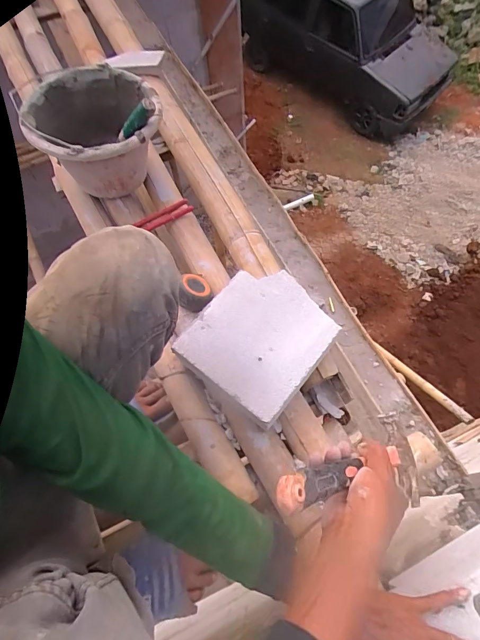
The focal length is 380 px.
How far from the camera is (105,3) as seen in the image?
106.8cm

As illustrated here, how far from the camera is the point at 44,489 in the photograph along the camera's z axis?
18.30 inches

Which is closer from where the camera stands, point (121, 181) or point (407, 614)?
point (407, 614)

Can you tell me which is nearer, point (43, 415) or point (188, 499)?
point (43, 415)

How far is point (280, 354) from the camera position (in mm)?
602

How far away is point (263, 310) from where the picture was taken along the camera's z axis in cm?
63.4

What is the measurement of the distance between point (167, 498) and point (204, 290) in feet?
1.315

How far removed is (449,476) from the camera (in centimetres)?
113.9

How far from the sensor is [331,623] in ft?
0.986

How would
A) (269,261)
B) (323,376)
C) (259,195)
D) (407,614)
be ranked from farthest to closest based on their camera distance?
(259,195), (269,261), (323,376), (407,614)

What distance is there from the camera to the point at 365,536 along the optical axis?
339 millimetres

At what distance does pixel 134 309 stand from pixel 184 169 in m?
0.657

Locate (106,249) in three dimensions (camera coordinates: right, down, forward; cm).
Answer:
(-12.1, -6.4, 34.6)

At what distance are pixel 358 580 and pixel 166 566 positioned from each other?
0.367 m

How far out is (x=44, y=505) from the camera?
0.463 meters

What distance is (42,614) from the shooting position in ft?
0.688

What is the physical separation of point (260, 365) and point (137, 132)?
46.4cm

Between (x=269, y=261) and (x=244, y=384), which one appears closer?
(x=244, y=384)

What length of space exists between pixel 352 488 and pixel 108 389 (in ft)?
0.855

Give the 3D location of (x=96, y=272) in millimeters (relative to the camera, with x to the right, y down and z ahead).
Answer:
(-128, -43, 339)

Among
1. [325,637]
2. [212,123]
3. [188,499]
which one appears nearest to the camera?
[325,637]

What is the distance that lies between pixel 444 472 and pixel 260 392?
0.888 m

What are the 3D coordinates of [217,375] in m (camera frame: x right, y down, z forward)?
(-0.035, 0.086, 0.588)
